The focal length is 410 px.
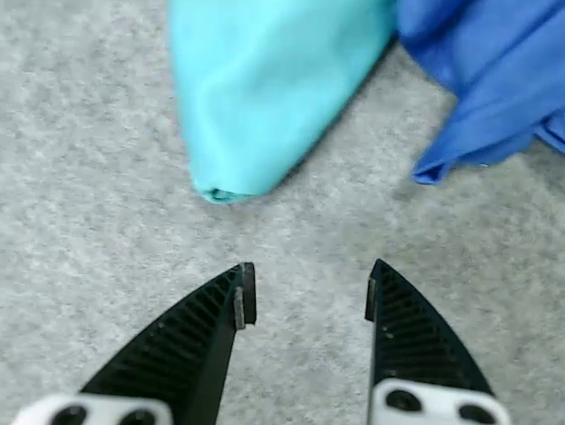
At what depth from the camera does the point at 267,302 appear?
0.739 feet

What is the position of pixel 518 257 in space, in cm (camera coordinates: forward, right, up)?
(21.5, 12.0, -2.3)

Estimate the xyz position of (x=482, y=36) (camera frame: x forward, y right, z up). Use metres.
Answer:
(0.169, 0.080, 0.071)

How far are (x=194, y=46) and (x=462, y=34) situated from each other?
11.0 cm

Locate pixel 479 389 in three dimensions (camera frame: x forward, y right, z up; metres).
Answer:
(0.081, 0.038, -0.034)

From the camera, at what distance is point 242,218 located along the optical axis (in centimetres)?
21.4

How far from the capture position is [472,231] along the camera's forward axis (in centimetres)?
21.2

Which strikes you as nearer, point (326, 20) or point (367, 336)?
point (326, 20)

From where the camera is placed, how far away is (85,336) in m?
0.23

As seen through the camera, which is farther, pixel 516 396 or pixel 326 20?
pixel 516 396

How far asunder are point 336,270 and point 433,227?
54 mm

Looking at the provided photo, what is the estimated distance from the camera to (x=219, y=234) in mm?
216

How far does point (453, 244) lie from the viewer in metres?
0.21

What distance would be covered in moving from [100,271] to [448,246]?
0.18 m

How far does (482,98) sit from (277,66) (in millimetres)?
85

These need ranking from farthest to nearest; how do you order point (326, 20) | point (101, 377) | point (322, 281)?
point (322, 281), point (326, 20), point (101, 377)

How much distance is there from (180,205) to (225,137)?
58 mm

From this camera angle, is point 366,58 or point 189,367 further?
point 366,58

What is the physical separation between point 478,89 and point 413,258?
3.43 inches

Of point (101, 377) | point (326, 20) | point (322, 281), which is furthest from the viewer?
point (322, 281)

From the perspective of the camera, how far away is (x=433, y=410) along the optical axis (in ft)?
0.24

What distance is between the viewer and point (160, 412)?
72 millimetres

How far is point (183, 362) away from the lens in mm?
90
